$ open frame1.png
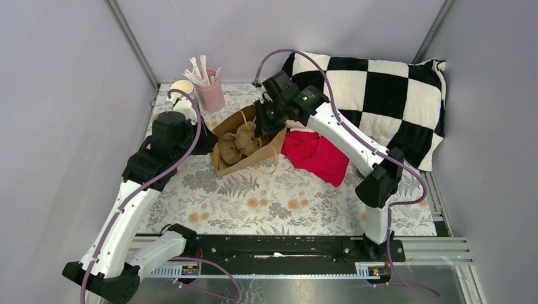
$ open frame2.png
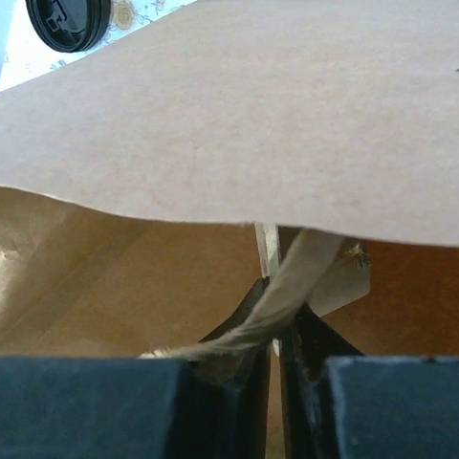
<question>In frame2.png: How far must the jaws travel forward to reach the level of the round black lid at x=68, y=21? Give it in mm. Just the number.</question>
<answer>373</answer>
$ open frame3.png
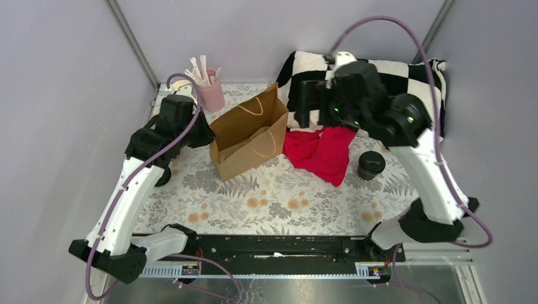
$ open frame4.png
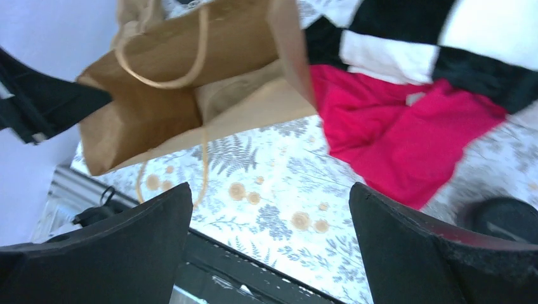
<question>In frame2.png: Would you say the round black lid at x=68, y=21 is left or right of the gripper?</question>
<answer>left</answer>
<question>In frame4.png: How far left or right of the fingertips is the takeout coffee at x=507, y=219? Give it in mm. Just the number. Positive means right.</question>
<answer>308</answer>
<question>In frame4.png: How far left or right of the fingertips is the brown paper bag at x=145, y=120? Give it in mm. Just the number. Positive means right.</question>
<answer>-191</answer>
